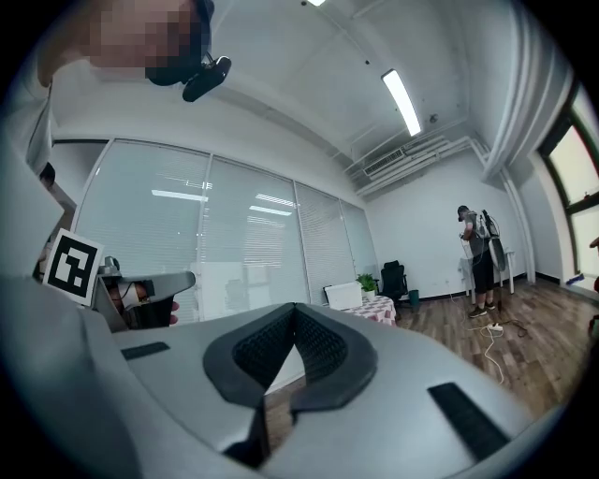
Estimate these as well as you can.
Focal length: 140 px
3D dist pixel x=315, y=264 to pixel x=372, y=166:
2.42 m.
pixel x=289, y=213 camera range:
1.74 m.
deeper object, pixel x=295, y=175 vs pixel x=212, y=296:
Pixel x=295, y=175.
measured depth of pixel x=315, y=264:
1.75 m.
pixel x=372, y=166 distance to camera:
2.61 m.
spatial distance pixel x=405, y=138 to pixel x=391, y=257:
2.73 m.
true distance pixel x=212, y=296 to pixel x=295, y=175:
1.86 m.
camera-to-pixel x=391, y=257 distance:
2.91 m.
